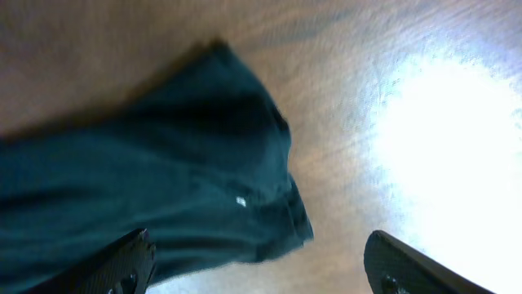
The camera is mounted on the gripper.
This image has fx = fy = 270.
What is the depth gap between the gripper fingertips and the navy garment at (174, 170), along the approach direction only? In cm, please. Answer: 8.4
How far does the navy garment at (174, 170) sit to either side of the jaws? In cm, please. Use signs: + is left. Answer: +5.7
